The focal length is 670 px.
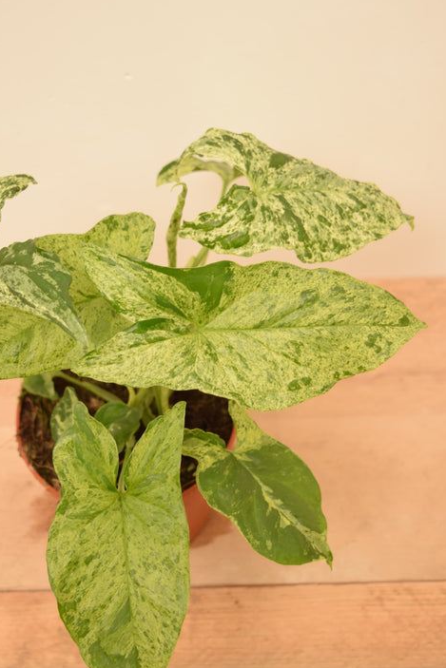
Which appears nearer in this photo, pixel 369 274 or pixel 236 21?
pixel 236 21

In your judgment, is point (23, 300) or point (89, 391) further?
point (89, 391)

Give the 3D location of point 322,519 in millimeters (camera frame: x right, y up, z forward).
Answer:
(79, -147, 530)

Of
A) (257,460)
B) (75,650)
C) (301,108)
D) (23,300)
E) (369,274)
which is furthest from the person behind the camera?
(369,274)

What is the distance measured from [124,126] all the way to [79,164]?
3.1 inches

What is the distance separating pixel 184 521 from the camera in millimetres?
461

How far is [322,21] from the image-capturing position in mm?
733

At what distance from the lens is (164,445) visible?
18.6 inches

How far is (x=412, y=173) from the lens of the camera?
2.84ft

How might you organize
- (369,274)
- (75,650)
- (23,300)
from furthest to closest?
(369,274) > (75,650) > (23,300)

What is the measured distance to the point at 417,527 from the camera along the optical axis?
759 mm

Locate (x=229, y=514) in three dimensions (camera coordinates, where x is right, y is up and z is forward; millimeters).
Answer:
(5, -141, 519)

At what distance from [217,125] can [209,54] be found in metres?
0.09

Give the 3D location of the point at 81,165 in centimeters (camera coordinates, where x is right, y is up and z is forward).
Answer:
(-18, 21, 85)

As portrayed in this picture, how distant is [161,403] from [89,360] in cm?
26

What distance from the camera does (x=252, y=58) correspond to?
759 mm

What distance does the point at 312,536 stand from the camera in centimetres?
52

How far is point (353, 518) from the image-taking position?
2.51 ft

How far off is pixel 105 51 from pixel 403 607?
0.69 meters

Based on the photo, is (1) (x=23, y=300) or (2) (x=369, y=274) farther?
(2) (x=369, y=274)

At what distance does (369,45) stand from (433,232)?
284 millimetres

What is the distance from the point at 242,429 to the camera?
57cm

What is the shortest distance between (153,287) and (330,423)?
0.45 m
